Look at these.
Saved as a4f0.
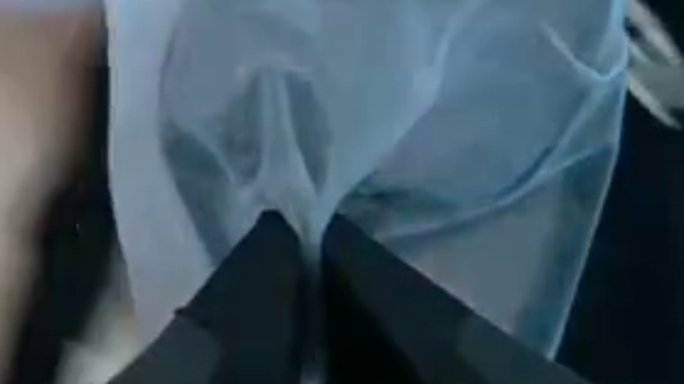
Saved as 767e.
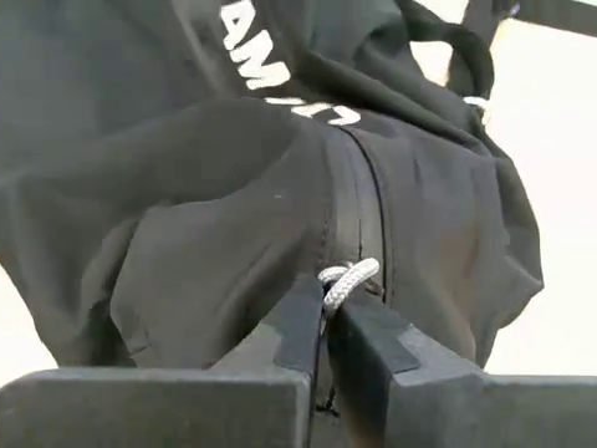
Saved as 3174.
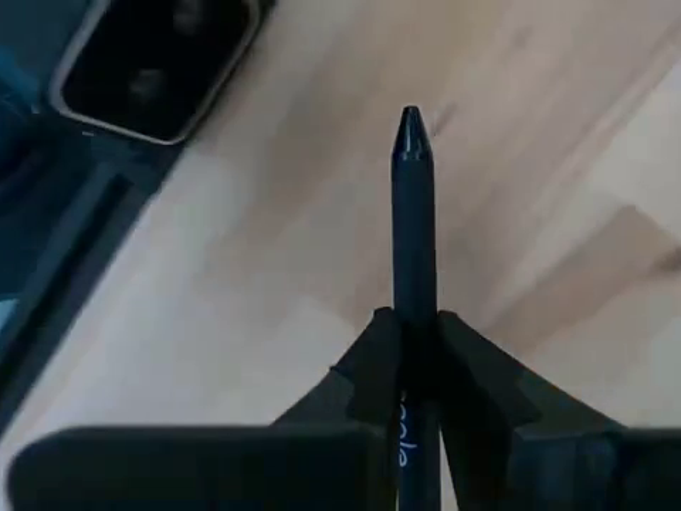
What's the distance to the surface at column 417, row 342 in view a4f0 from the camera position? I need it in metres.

0.072 metres

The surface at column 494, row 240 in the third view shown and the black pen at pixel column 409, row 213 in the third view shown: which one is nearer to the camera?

The black pen at pixel column 409, row 213 in the third view shown

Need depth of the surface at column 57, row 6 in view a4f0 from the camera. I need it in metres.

0.272 metres

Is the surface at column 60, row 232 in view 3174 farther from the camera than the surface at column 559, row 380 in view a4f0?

Yes

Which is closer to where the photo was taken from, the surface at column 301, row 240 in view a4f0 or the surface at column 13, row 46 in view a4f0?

The surface at column 301, row 240 in view a4f0

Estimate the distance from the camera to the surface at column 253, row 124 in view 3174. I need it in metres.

0.126 metres

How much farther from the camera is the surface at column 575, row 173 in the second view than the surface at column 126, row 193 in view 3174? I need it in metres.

0.203 metres

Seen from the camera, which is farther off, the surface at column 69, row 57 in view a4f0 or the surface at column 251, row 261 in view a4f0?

The surface at column 69, row 57 in view a4f0

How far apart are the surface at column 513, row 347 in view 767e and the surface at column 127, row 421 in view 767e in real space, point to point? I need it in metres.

0.294 metres

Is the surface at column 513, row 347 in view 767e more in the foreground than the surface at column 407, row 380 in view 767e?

No

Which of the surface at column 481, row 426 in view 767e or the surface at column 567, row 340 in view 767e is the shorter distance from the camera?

The surface at column 481, row 426 in view 767e

